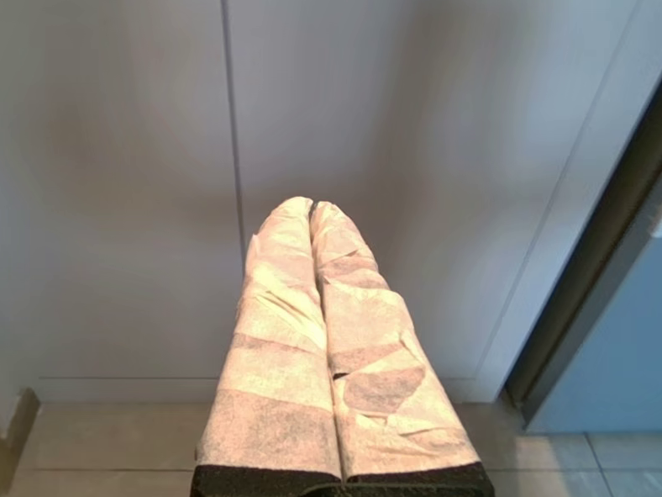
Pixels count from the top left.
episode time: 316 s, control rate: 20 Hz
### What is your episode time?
The episode time is 316 s.

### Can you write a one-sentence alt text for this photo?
Two tape-wrapped gripper fingers point toward pale, flat panels above a tiled floor.

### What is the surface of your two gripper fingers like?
Wrinkled, overlapping strips of pale tape

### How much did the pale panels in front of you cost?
Can't tell from the photo

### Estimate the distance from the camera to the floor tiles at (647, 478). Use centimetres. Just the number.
119.1

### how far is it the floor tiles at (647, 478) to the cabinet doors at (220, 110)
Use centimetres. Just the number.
111.4

